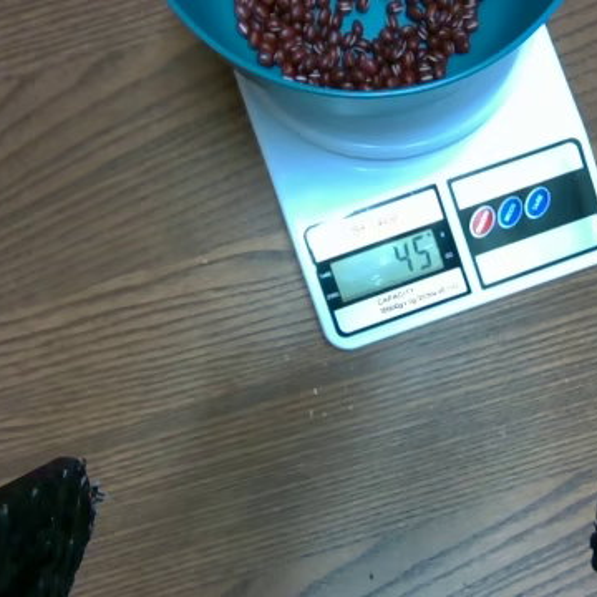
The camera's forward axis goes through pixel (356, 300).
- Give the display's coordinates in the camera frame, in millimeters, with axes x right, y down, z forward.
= 23, -19, 260
